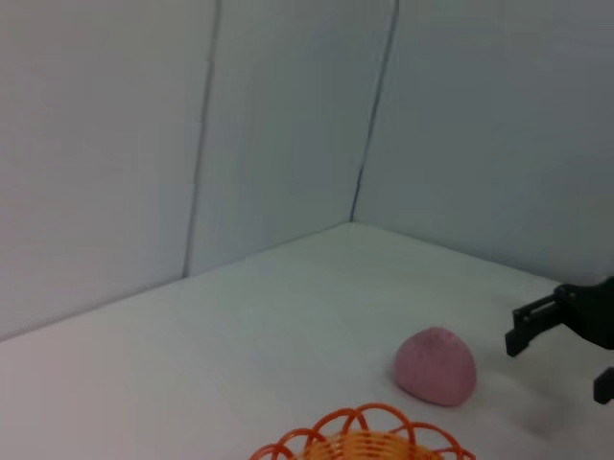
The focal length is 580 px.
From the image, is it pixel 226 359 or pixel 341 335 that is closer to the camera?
pixel 226 359

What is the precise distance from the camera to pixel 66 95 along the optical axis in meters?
0.42

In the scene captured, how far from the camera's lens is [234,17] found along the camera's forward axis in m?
0.54

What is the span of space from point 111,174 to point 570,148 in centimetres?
59.9

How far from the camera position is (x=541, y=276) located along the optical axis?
2.723ft

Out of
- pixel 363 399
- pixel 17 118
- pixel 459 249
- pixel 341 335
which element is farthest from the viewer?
pixel 459 249

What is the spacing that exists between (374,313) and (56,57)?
0.37 m

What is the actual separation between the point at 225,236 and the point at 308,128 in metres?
0.18

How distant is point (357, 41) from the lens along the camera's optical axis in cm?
76.3

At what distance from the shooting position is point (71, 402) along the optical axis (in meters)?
0.39

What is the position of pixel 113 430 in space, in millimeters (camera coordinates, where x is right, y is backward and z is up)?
(-117, -371, -125)

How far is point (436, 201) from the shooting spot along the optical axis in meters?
0.87

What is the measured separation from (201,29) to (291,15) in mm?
140

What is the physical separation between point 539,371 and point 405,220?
386mm

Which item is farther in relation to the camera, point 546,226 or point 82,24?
point 546,226

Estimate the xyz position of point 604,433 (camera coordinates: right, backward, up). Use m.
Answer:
(0.236, -0.457, -0.156)

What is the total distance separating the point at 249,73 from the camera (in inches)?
23.17

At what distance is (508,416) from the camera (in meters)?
0.46

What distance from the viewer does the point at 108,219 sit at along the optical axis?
489 millimetres

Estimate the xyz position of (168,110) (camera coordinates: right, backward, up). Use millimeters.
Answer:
(-114, -508, 106)

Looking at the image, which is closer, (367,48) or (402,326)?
(402,326)

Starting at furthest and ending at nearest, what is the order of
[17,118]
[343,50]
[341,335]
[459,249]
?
[459,249], [343,50], [341,335], [17,118]

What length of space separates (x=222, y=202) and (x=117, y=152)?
6.11 inches
